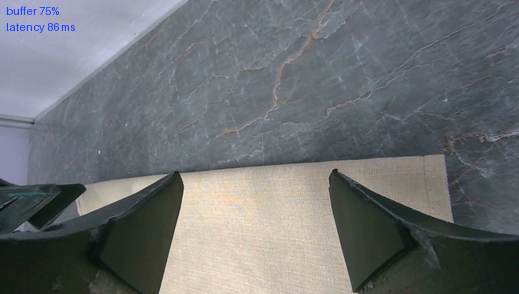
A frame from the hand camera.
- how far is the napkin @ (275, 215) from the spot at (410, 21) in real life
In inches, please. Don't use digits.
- seven inches
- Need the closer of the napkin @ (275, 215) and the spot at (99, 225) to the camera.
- the spot at (99, 225)
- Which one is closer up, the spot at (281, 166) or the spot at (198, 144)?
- the spot at (281, 166)
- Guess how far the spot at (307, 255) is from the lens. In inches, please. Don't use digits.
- eight inches
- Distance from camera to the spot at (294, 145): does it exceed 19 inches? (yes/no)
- no
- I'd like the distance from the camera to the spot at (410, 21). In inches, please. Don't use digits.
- seven inches
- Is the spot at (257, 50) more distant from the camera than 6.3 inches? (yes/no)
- yes
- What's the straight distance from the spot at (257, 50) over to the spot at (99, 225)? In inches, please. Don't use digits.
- eight inches
